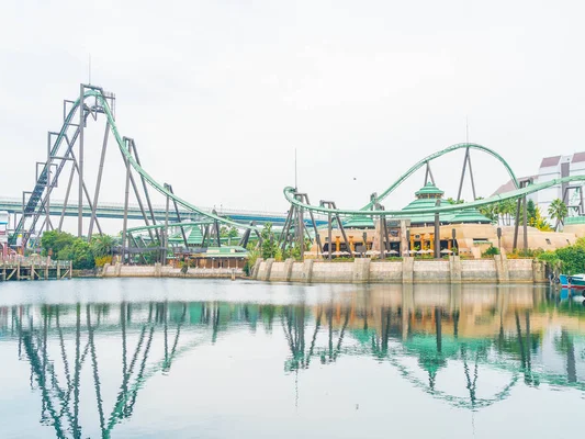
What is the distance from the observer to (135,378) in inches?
904

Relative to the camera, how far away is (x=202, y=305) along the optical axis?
51.2 meters

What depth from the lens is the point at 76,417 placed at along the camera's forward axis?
18.2 metres

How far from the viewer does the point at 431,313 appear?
1637 inches

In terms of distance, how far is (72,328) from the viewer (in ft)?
117

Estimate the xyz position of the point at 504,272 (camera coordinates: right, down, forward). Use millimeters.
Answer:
(24460, 6149, 73770)

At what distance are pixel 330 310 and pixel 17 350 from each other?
2241 centimetres

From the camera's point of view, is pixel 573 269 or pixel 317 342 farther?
pixel 573 269

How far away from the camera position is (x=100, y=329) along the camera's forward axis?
116 ft

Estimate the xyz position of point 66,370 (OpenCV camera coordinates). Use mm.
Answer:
(-8550, 5708, 24149)

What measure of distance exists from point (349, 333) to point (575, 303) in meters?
25.1

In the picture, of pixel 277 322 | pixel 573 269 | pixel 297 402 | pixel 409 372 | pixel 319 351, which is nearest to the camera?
pixel 297 402

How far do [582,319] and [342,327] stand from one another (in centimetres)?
1465

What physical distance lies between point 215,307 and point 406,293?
19759mm

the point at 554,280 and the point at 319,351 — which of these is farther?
the point at 554,280

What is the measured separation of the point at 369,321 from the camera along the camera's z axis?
1494 inches

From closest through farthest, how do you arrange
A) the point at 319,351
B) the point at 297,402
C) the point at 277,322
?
1. the point at 297,402
2. the point at 319,351
3. the point at 277,322

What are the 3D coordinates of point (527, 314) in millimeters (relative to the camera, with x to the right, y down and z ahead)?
(14871, 6012, 40450)

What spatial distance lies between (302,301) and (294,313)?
378 inches

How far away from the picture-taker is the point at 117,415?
18.4 metres

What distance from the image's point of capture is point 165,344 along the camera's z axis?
30.4m

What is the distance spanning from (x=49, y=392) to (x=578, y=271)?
201 ft

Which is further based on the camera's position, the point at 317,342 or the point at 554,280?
the point at 554,280
